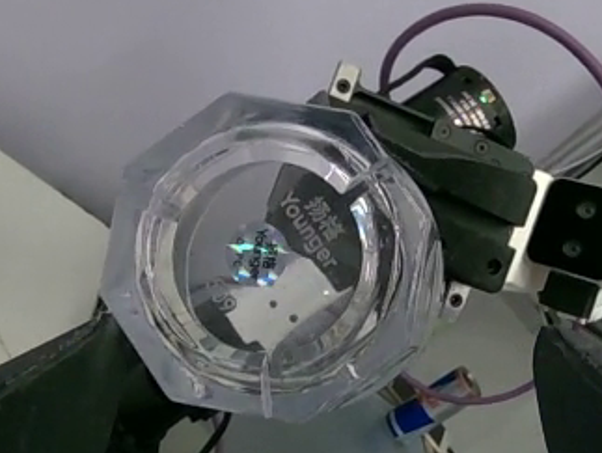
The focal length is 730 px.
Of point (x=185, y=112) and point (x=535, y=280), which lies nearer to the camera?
point (x=535, y=280)
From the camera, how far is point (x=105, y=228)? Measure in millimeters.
836
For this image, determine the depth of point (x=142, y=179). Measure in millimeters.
148
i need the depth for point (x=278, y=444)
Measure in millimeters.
820
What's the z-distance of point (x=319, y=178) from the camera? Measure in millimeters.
144
